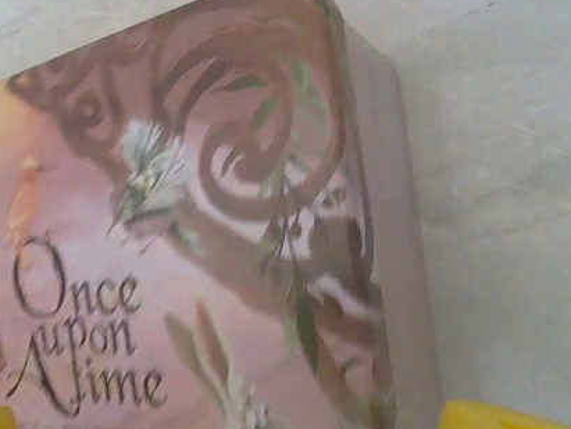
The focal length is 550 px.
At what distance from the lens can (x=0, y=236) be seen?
180 millimetres

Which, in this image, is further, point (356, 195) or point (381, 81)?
point (381, 81)

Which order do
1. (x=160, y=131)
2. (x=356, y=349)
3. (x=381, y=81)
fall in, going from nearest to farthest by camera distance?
1. (x=356, y=349)
2. (x=160, y=131)
3. (x=381, y=81)

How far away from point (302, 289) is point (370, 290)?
0.053 ft

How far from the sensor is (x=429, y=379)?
0.609ft

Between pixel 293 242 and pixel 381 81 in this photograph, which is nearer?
pixel 293 242

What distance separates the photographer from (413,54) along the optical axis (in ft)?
0.679

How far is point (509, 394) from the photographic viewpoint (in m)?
0.197

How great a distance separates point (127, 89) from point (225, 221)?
0.164ft

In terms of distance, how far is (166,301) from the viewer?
15.2 cm

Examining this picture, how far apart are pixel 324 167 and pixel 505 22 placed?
105 mm

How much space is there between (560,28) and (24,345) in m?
0.207

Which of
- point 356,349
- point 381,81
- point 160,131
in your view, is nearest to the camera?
point 356,349

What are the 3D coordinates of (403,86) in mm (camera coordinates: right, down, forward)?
(43, -47, 209)

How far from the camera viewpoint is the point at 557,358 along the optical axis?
191 mm

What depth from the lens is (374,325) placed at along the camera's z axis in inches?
5.14

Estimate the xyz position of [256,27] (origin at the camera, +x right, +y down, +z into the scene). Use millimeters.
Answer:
(-8, -47, 137)

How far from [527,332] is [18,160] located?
18.2cm

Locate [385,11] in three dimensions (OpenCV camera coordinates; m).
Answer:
(0.037, -0.075, 0.210)

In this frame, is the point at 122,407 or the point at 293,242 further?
the point at 122,407

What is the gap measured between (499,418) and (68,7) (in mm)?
276

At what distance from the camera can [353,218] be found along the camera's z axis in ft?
0.428

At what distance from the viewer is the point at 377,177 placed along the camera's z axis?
0.148 meters
